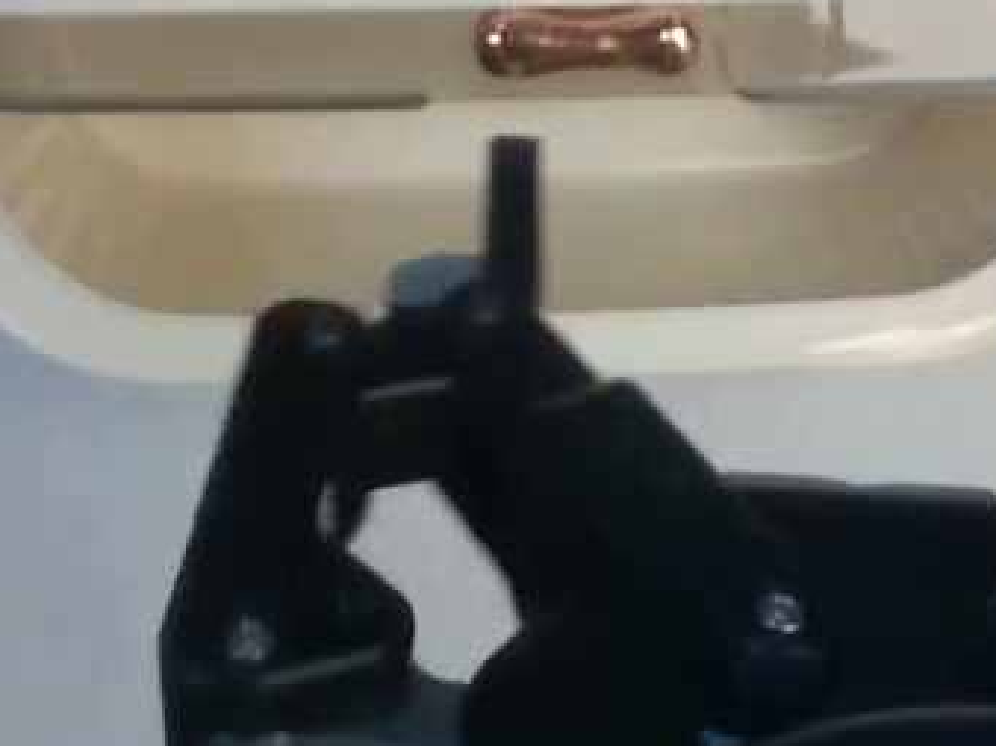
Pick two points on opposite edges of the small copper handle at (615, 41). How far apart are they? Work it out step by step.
Real size ≈ 4.3 cm
Opposite edges: (478, 41), (696, 41)
Apparent size = 696 - 478 = 218 px
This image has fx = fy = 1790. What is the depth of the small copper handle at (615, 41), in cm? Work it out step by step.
Depth = focal length × real size / apparent size = 1790 × 4.3 / 218 = 35.3 cm
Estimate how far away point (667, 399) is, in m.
0.665
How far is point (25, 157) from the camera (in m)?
0.523
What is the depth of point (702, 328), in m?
0.505
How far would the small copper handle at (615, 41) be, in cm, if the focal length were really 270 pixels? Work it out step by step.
Depth = focal length × real size / apparent size = 270 × 4.3 / 218 = 5.3 cm
